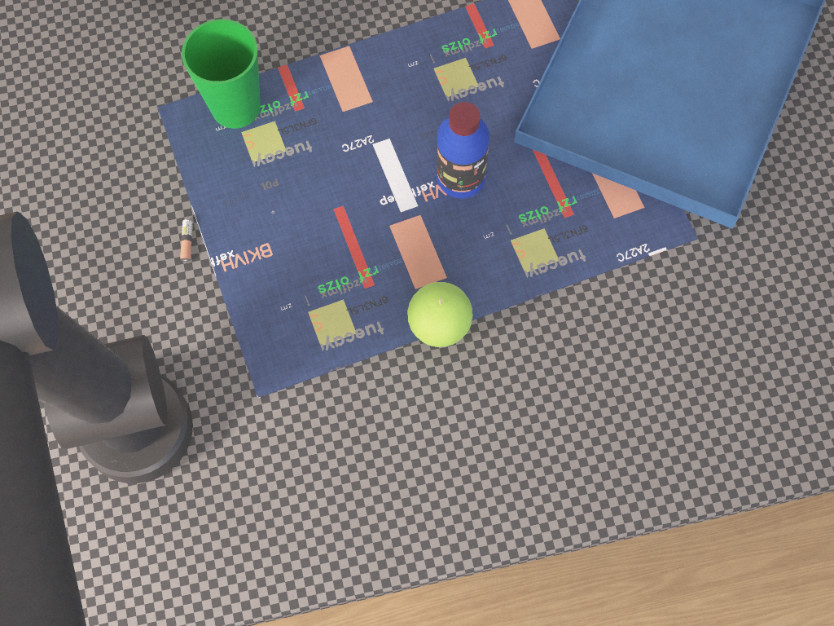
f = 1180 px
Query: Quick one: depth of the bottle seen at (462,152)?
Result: About 3.8 ft
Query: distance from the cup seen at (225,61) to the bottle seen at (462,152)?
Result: About 0.9 ft
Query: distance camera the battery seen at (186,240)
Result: About 4.0 ft
